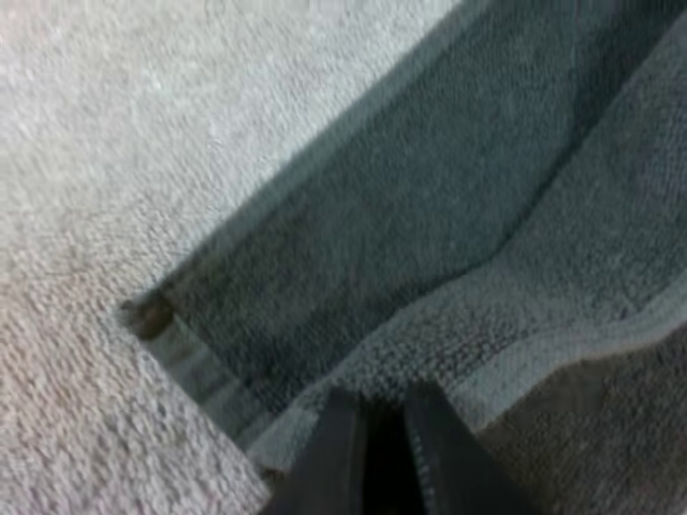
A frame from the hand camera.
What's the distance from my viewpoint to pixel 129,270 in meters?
The distance between the lens and pixel 129,270 is 0.181 m.
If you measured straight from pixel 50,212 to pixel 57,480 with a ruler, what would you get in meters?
Between pixel 50,212 and pixel 57,480, the distance is 0.071 m.
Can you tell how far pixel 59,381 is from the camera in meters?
The estimated depth of pixel 59,381 from the camera is 0.172 m.
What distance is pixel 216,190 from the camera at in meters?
Pixel 216,190 lies at roughly 0.189 m from the camera.
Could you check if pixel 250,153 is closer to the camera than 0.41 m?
Yes
